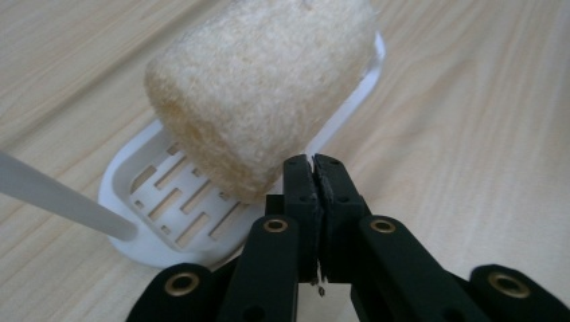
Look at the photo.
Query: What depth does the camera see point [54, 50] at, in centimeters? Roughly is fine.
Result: The camera is 18cm from point [54, 50].
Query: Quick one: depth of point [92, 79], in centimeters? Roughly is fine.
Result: That's 17cm.
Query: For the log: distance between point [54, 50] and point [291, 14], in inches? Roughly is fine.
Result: It's about 6in.
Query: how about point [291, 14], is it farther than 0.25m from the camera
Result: No.
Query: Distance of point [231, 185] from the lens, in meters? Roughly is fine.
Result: Point [231, 185] sits about 0.10m away.
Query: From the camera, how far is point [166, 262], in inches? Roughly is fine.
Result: 4in, roughly.
